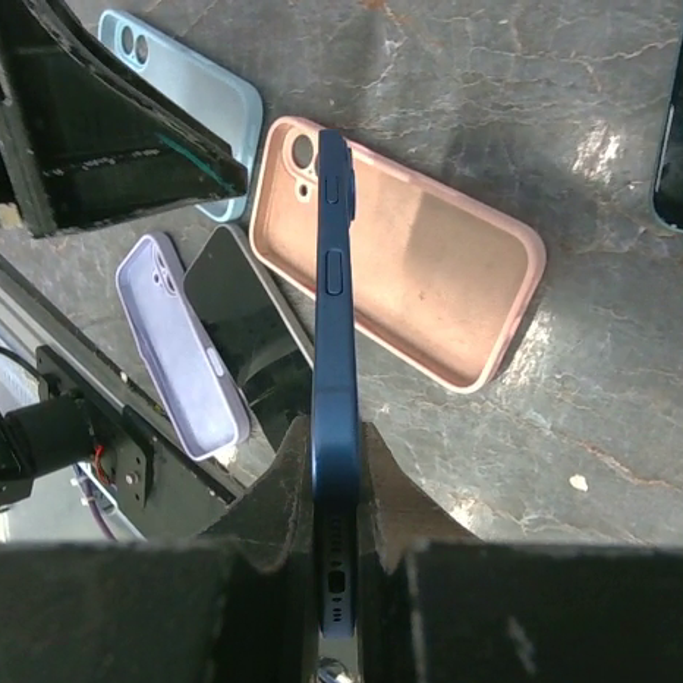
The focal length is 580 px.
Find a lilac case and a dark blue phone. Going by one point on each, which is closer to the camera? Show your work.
Lilac case: at (182, 345), depth ≈ 38.8 cm
Dark blue phone: at (333, 293), depth ≈ 11.9 cm
Depths: 11.9 < 38.8
Closer to the camera: dark blue phone
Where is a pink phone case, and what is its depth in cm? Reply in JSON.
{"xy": [424, 264], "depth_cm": 25.0}
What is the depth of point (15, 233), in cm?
55.6
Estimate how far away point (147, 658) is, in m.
0.030
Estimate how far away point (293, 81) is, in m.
0.277
